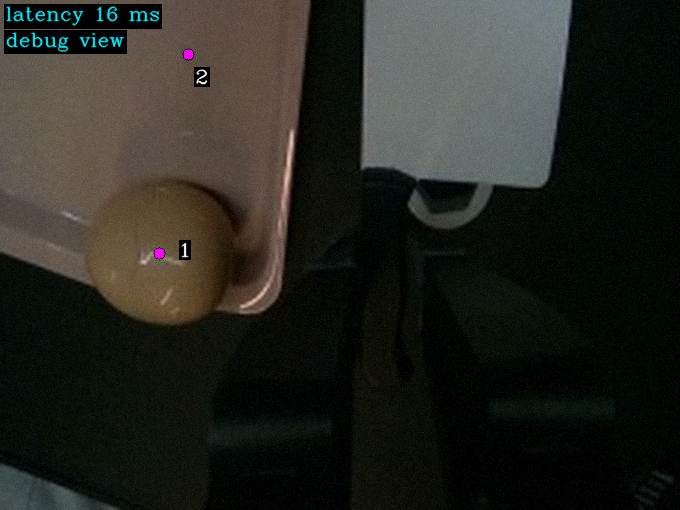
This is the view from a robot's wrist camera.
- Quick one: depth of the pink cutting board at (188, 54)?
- ~6.6 inches
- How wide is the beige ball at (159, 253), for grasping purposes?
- ~2.1 inches
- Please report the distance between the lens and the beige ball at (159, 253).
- ~6.4 inches
